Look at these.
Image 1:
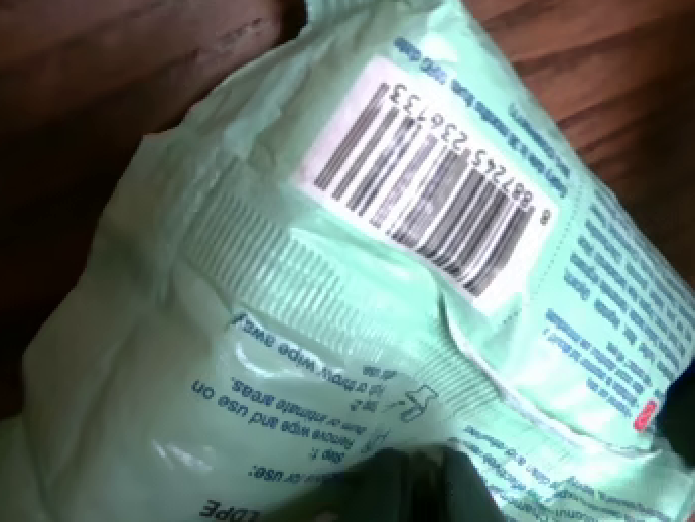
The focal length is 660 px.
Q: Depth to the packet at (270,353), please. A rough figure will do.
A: 8 centimeters
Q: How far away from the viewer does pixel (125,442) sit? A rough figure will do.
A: 8 centimeters
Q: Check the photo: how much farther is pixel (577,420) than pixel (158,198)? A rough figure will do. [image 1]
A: 2 centimeters
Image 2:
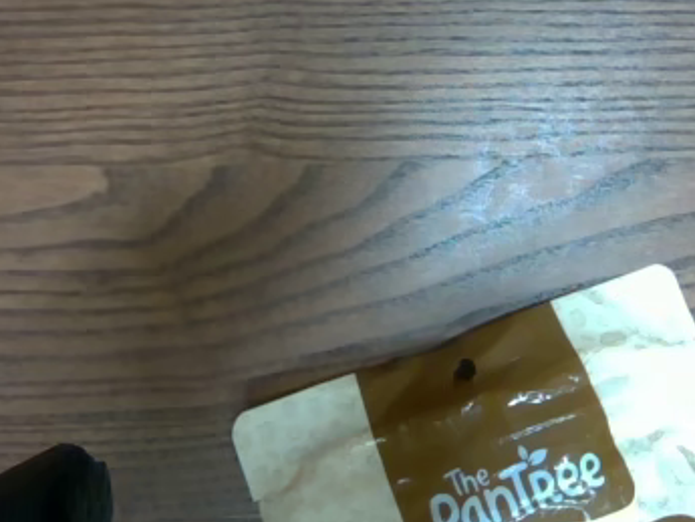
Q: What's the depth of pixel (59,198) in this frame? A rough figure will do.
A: 22 centimeters
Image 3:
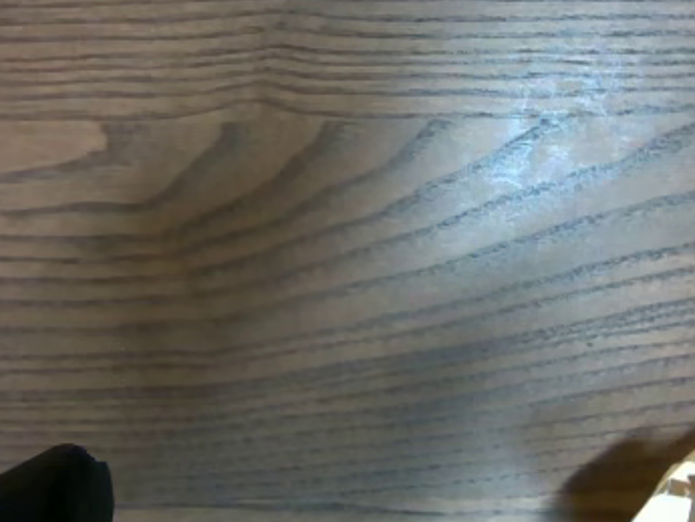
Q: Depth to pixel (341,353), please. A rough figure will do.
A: 21 centimeters
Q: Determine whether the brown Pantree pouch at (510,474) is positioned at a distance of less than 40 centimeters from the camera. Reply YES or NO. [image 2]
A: YES
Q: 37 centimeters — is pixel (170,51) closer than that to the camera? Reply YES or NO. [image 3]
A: YES
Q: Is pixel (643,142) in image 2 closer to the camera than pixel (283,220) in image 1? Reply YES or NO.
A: NO
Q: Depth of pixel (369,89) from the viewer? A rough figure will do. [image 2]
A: 21 centimeters
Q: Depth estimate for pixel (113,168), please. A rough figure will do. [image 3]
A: 20 centimeters
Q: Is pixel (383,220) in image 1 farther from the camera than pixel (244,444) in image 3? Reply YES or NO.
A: NO
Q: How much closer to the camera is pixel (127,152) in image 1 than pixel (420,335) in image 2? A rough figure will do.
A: 14 centimeters
